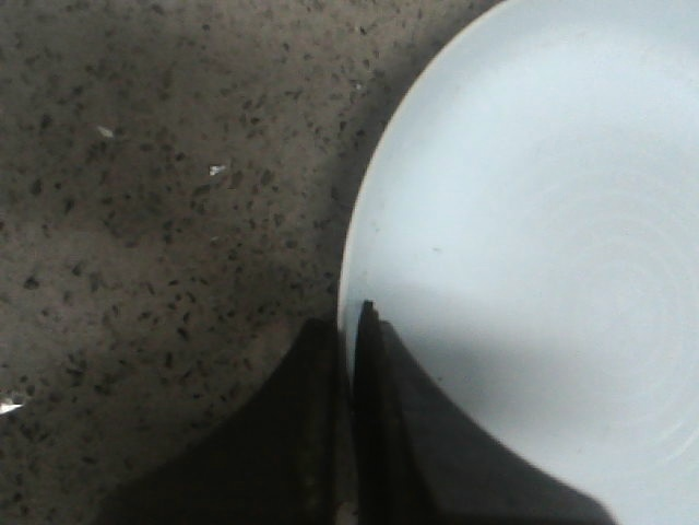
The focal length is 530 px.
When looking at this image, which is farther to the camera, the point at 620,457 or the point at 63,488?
the point at 620,457

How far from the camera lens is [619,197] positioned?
16.1 centimetres

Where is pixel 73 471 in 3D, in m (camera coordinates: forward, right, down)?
(0.117, -0.060, 0.050)

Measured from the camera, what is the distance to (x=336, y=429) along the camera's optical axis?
133 millimetres

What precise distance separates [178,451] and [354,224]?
68mm

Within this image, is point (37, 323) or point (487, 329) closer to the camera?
point (37, 323)

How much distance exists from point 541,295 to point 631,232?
3.6cm

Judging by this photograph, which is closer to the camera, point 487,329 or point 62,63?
point 62,63

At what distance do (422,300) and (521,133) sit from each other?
57mm

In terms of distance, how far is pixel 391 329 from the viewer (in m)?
0.12

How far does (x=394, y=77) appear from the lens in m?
0.15

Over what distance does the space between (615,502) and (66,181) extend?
165 millimetres

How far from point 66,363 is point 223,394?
0.04m

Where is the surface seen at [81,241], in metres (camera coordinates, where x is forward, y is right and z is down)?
(0.122, -0.061, 0.001)

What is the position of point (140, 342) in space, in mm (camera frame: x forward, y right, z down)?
(123, -48, 24)

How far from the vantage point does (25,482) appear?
0.374 feet

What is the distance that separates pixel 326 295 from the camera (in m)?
0.14

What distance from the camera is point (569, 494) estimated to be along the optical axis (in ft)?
0.20

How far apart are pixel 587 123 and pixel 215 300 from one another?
0.387 ft

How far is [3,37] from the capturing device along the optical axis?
0.12m

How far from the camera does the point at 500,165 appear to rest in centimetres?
15.3
